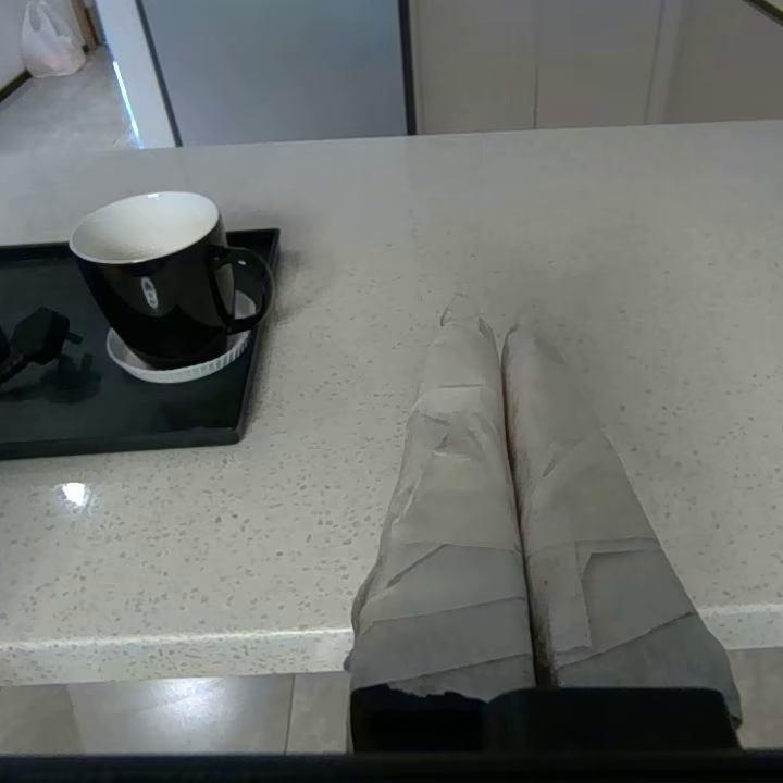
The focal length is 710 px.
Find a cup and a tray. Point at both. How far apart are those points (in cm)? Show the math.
Cup: at (123, 240), depth ≈ 43.1 cm
Tray: at (117, 414), depth ≈ 42.5 cm
Offset across the image ≈ 10.7 cm
Depth offset = 43.1 - 42.5 = 0.6 cm
Distance = √(offset across the image² + depth offset²) = √(10.7² + 0.6²) = 10.7 cm
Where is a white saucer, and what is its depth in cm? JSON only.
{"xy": [186, 373], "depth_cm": 44.3}
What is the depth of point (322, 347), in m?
0.468
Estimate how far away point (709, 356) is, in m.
0.454
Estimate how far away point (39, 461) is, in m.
0.399
